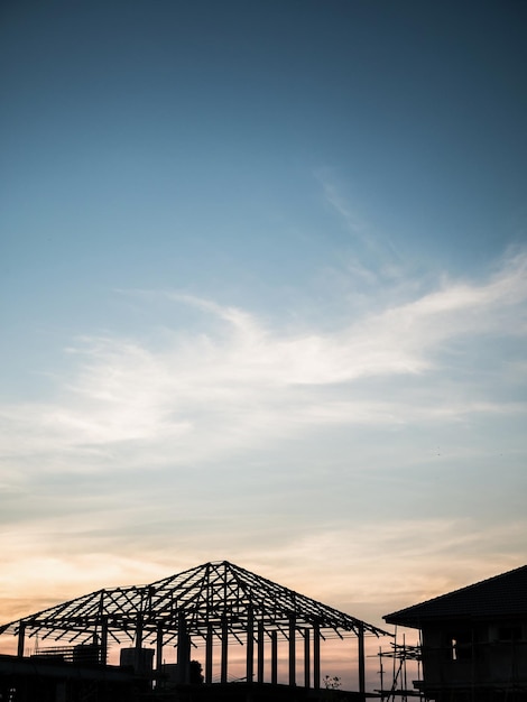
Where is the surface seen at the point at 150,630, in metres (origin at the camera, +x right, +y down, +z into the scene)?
(-6.21, 15.42, 49.28)

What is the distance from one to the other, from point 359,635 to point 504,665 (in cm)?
1336

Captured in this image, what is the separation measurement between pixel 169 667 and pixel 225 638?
337 centimetres

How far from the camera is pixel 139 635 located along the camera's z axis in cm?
4856

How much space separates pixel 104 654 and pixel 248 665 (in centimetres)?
767

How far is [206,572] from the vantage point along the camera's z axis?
162ft

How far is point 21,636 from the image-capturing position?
5022 cm

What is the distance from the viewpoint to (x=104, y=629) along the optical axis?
4900cm

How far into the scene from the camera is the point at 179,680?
1848 inches

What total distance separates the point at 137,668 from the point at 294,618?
8.67 m

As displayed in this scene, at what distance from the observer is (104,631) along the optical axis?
4888 cm

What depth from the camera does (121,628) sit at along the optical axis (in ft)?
163

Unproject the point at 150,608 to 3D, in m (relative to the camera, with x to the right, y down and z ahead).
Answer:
(-6.10, 13.93, 48.38)

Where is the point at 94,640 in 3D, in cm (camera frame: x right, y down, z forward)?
(-949, 1629, 5025)

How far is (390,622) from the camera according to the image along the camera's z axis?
39.5 metres

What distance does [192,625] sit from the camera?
48656 millimetres
